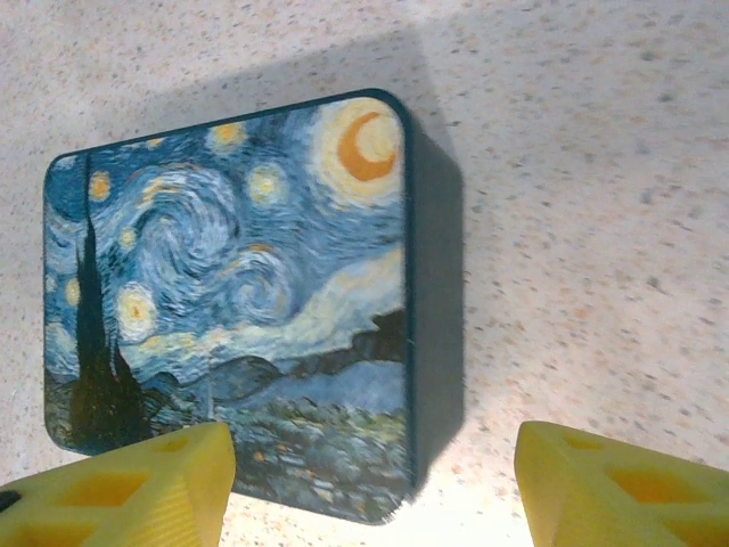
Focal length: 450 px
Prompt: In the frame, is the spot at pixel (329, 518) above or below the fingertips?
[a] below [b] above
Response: [a] below

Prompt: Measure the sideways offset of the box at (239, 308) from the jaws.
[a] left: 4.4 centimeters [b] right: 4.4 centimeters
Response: [a] left: 4.4 centimeters

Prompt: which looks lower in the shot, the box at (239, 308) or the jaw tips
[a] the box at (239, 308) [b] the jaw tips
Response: [b] the jaw tips

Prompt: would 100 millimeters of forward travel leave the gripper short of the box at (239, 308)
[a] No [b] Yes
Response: [a] No

